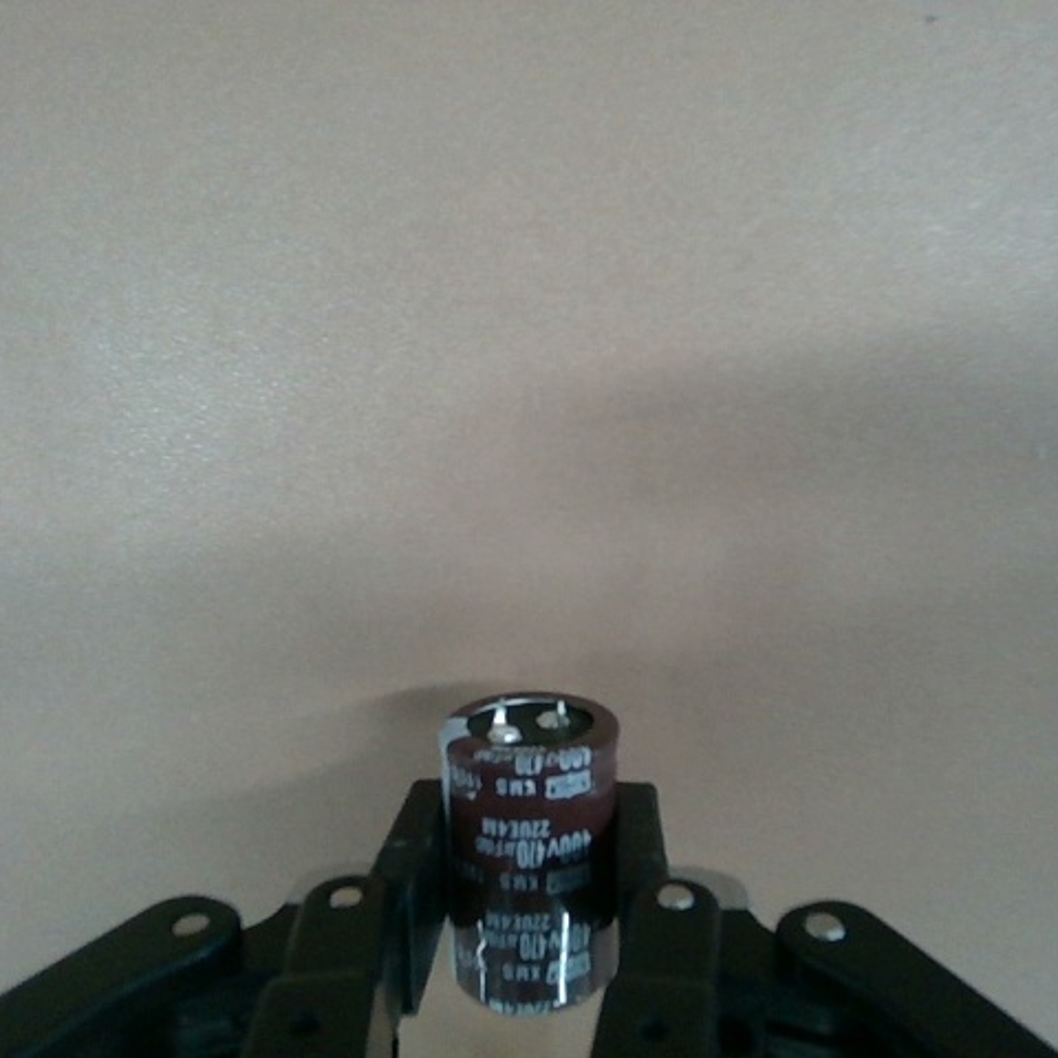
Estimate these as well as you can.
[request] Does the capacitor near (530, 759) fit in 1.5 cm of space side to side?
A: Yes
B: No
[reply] B
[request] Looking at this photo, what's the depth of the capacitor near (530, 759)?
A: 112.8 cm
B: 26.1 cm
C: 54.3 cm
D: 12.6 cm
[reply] D
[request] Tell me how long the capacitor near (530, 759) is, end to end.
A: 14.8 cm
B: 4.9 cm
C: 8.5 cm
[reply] B
